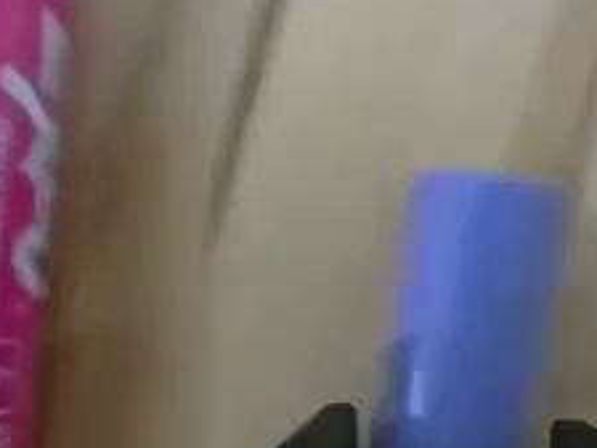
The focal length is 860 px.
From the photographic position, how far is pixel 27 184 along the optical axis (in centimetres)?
10.1

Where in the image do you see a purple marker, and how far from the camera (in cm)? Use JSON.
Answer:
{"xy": [465, 324], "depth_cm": 9.2}

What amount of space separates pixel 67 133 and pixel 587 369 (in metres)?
0.074

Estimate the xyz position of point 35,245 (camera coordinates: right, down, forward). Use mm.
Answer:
(-30, 3, 102)

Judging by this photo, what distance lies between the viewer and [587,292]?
0.110 metres

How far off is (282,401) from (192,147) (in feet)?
0.115

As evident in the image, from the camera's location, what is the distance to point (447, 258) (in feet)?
0.306

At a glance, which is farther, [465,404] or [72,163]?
[72,163]

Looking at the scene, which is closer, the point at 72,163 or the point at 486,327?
the point at 486,327

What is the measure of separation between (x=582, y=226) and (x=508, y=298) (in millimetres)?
24

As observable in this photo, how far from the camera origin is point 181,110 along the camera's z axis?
0.114 m

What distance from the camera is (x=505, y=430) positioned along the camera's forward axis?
93 millimetres

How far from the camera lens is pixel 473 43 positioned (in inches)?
4.37

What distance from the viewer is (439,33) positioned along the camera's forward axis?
0.111m

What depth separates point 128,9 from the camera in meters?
0.114

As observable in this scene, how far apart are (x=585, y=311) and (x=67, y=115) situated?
0.072 meters

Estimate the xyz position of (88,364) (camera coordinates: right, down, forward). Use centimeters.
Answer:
(-2.7, 1.9, 11.4)

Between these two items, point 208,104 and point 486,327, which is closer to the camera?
point 486,327
